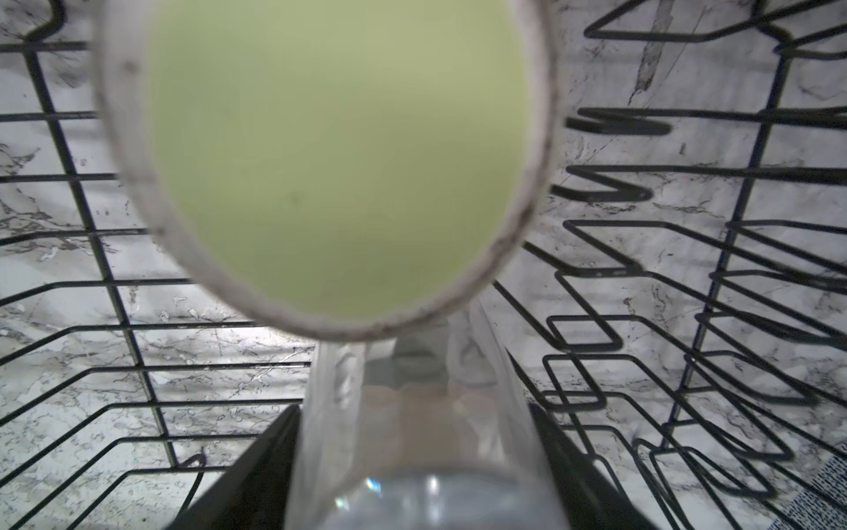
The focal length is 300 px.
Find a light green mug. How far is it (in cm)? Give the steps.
Position in the image: (254, 109)
Opposite edges: (121, 170), (551, 170)
Span in the image = 551 − 121 = 430 px
Physical span ≈ 5.5 cm
Distance = focal length × physical span ÷ span in the image = 300 × 5.5 ÷ 430 = 3.8 cm
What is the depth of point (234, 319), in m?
0.190
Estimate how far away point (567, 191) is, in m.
0.170
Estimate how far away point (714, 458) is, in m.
0.240
